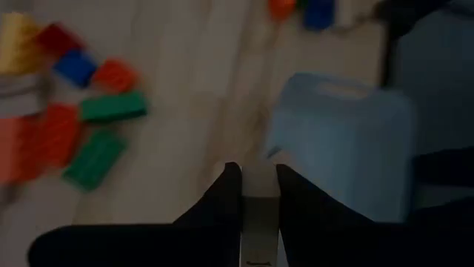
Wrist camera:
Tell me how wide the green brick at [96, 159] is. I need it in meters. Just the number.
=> 0.037
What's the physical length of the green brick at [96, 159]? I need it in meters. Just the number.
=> 0.064
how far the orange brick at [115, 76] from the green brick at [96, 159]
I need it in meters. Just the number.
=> 0.093
